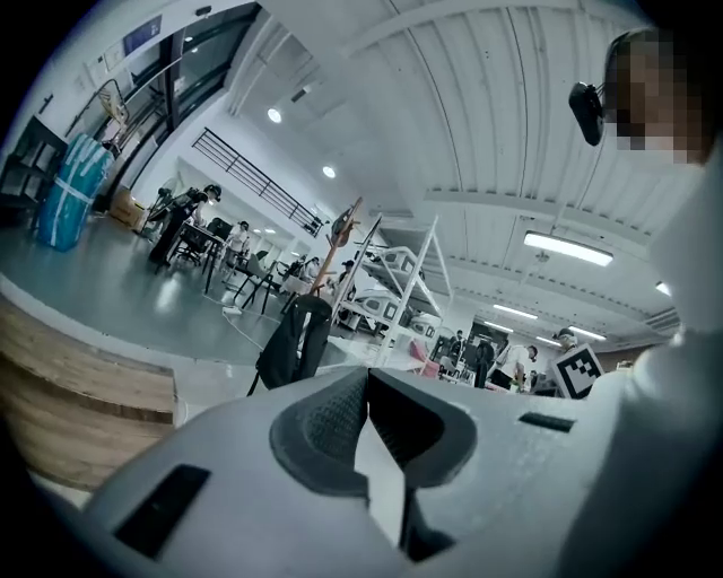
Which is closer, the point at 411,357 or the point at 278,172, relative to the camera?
the point at 411,357

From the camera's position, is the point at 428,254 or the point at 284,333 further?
the point at 428,254

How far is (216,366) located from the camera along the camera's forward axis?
823 mm

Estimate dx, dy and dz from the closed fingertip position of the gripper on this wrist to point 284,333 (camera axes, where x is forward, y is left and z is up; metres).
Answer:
(0.680, 0.409, -0.194)

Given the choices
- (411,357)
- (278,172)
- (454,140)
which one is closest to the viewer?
(454,140)

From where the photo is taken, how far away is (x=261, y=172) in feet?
15.327

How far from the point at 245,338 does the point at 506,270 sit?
436.8 cm

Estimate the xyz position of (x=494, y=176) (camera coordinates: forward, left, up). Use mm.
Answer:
(1397, -1417, 1177)

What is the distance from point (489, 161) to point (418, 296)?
168.6cm

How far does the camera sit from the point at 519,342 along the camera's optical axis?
13.703 feet

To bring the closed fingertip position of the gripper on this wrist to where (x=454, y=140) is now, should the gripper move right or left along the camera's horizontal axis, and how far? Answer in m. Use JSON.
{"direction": "right", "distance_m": 0.895}

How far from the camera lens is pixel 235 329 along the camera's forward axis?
4.705ft

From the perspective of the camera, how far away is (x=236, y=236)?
12.398 feet

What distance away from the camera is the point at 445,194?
6.391 ft

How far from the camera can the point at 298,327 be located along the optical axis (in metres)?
0.855

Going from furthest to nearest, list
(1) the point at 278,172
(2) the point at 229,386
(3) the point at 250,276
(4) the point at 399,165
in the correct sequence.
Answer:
(1) the point at 278,172, (3) the point at 250,276, (4) the point at 399,165, (2) the point at 229,386

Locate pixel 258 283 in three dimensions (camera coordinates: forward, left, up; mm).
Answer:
(2271, 1560, 7)

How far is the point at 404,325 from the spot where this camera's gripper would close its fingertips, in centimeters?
187.6

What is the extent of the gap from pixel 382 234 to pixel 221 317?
194.0cm

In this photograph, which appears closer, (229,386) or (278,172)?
(229,386)

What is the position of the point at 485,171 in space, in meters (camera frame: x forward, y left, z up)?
(1.402, -1.307, 1.227)

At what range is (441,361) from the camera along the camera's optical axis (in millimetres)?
3276

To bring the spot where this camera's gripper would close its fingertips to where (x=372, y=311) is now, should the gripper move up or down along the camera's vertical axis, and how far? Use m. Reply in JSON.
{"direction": "down", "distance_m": 0.165}

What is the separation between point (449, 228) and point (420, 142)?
159.0 centimetres

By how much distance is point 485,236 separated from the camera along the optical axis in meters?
2.387

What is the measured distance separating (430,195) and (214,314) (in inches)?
117.60

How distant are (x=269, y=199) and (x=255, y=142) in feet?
6.712
